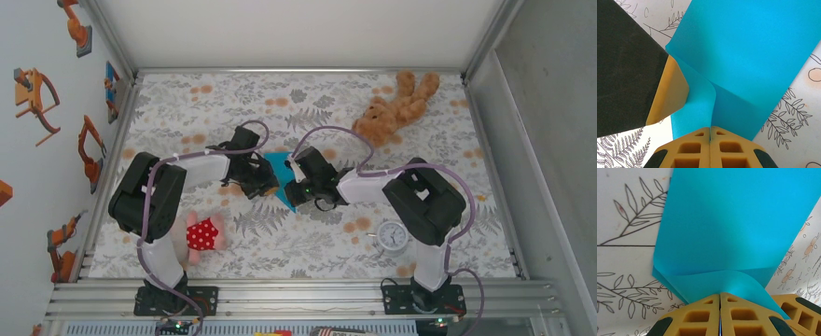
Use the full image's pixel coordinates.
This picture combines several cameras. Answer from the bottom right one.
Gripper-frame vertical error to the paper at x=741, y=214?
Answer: Target offset 5.3 centimeters up.
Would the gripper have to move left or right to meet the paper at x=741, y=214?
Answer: Right for the paper at x=741, y=214.
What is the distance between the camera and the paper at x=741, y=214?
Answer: Approximately 7.5 centimeters.
